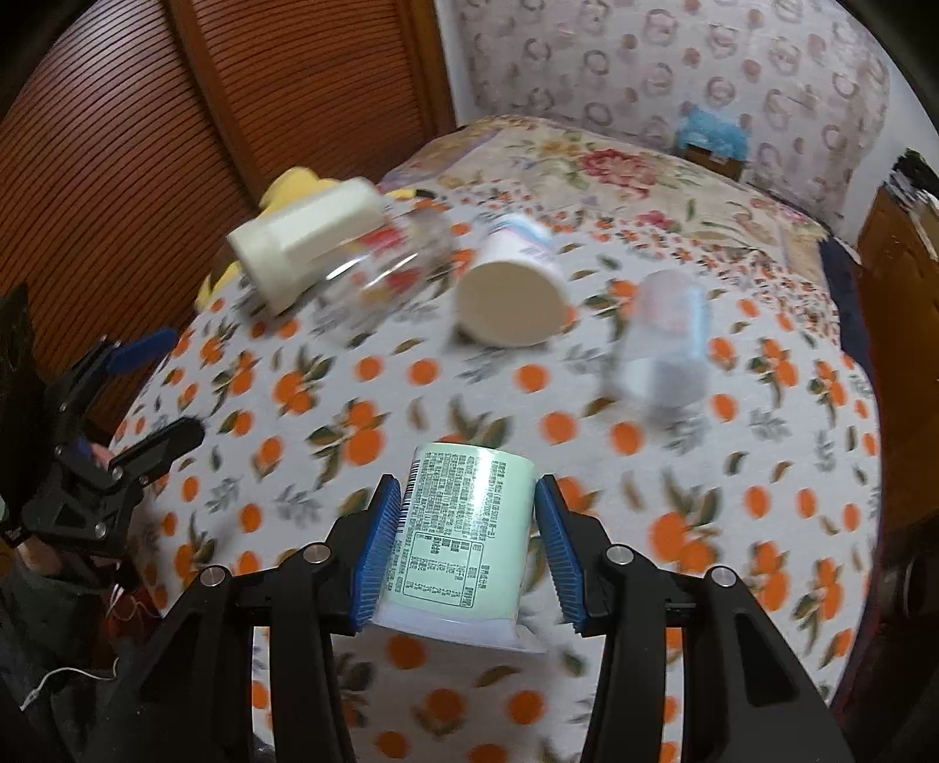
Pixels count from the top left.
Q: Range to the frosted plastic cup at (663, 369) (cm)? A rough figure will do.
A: 17
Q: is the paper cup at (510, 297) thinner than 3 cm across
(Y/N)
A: N
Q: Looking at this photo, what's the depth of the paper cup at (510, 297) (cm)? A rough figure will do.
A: 21
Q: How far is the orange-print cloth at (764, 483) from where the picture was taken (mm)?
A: 168
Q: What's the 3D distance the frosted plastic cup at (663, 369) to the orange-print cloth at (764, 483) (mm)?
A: 113
